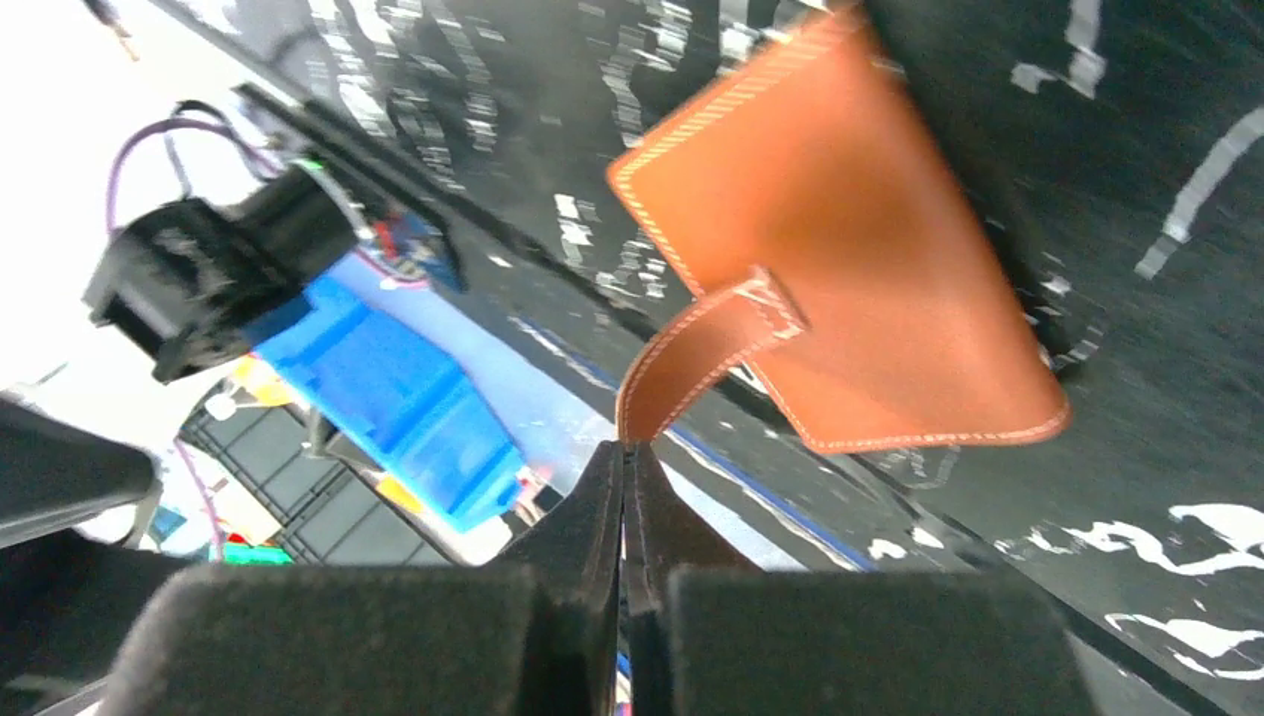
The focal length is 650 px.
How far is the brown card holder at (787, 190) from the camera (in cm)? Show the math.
Real size ≈ 8.4 cm
Opposite edges: (625, 381), (968, 210)
Size in pixels = sqrt((968 - 625)^2 + (381 - 210)^2) = 383 px
Distance from the camera = focal length * real size / size in pixels = 650 * 8.4 / 383 = 14.3 cm
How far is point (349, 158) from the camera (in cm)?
37.7
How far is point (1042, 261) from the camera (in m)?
0.133
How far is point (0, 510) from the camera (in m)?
0.151
